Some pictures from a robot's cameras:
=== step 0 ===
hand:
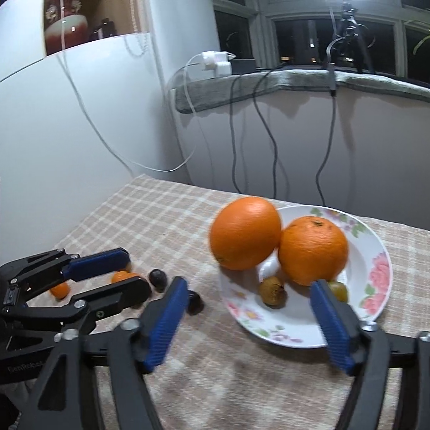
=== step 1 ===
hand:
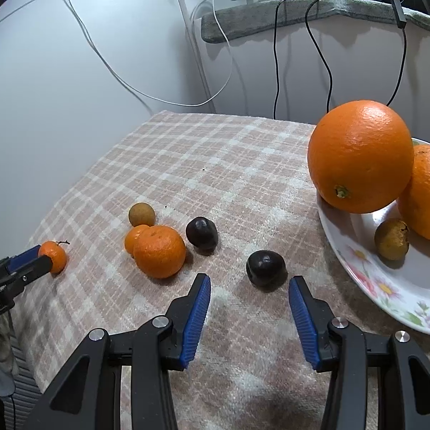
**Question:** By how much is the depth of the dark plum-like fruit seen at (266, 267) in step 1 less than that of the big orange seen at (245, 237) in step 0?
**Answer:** 59 mm

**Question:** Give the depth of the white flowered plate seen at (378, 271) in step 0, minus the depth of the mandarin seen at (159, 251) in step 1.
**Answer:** 54 mm

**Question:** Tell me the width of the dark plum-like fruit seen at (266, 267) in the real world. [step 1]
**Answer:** Approx. 24 mm

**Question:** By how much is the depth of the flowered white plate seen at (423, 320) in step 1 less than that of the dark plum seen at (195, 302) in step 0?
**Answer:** 139 mm

